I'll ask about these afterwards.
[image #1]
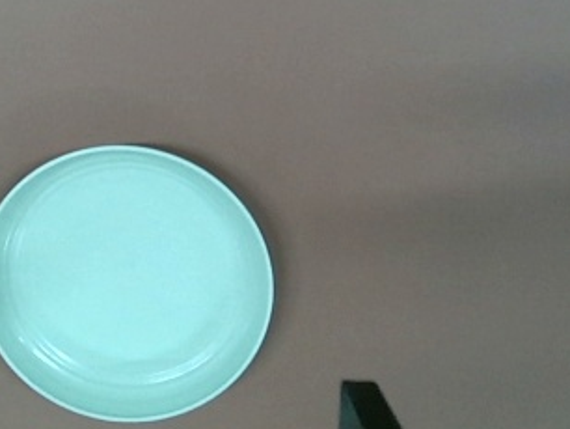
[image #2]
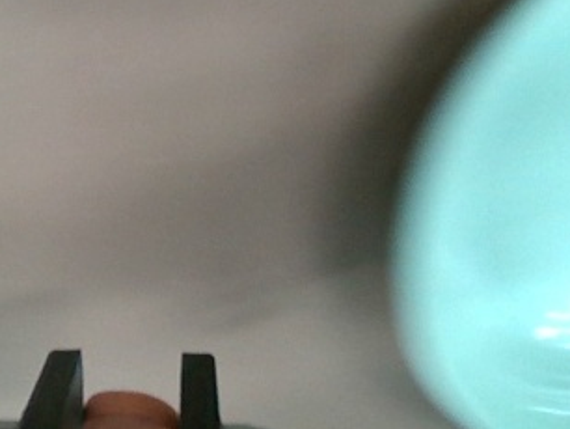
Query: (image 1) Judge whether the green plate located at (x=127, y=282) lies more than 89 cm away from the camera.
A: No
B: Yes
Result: A
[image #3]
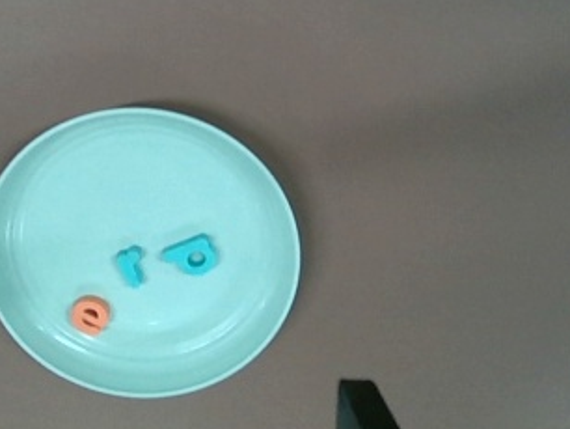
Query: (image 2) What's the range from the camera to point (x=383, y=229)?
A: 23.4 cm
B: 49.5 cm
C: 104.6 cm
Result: A
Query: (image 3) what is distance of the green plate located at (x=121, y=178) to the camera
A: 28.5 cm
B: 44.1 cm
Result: B
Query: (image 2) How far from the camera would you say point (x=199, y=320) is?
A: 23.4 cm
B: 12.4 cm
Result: A
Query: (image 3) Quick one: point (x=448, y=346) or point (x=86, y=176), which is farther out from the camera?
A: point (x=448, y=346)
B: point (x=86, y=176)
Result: A
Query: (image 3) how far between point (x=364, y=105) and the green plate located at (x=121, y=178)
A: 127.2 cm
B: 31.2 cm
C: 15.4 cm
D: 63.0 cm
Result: C
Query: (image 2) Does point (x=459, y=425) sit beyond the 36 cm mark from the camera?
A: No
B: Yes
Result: A
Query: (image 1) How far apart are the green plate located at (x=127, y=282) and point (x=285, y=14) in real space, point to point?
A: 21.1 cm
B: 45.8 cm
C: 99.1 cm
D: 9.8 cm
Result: A
